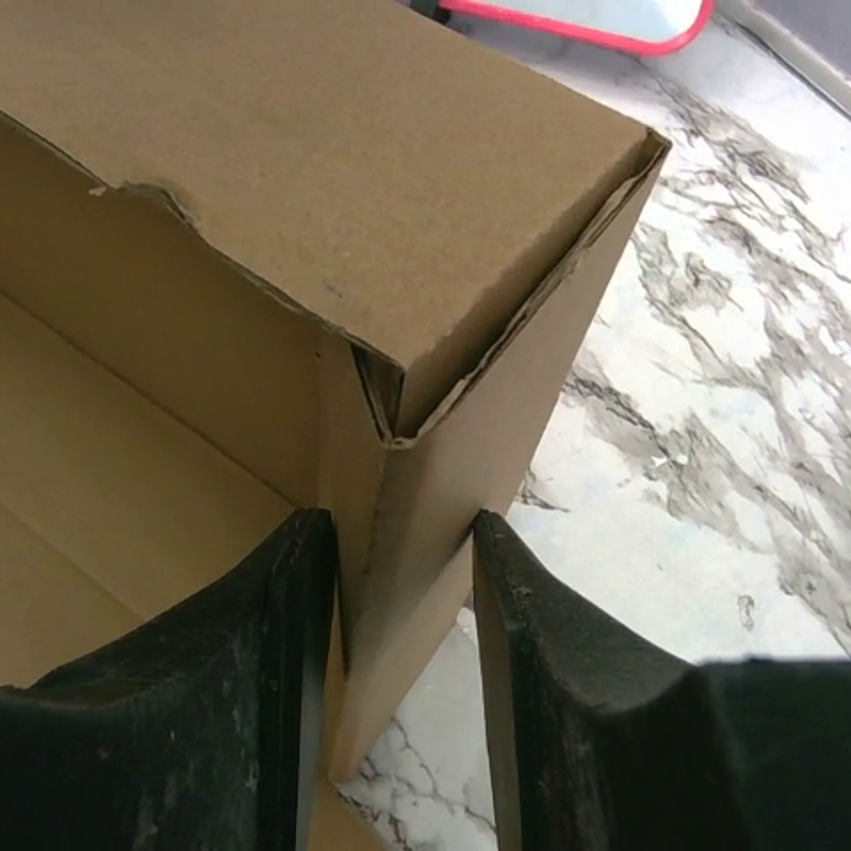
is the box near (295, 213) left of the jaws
yes

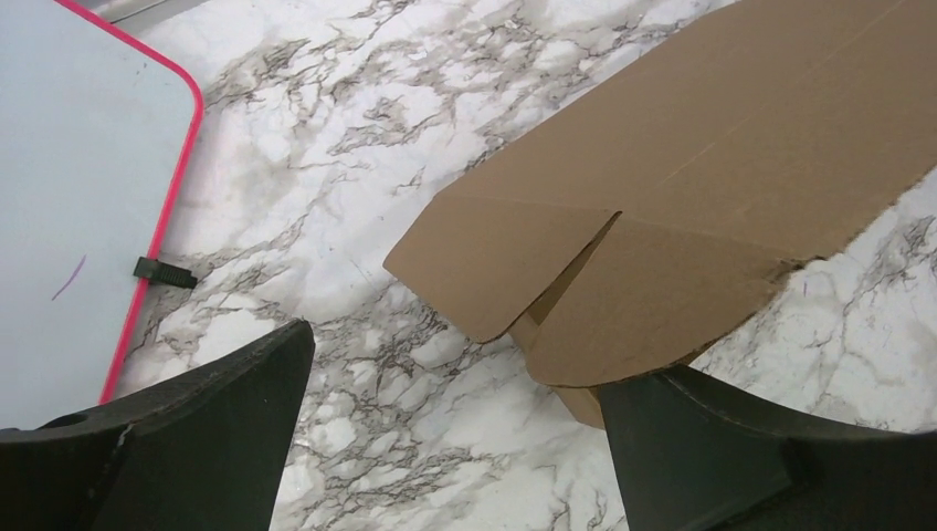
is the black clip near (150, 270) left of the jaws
yes

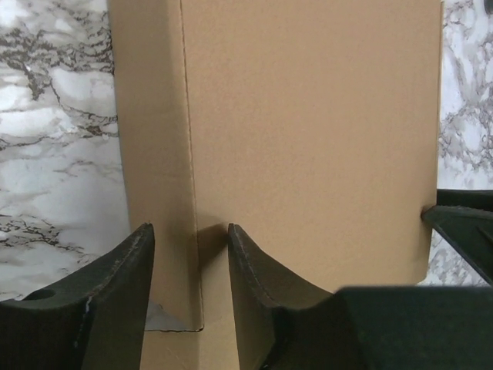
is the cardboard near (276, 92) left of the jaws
no

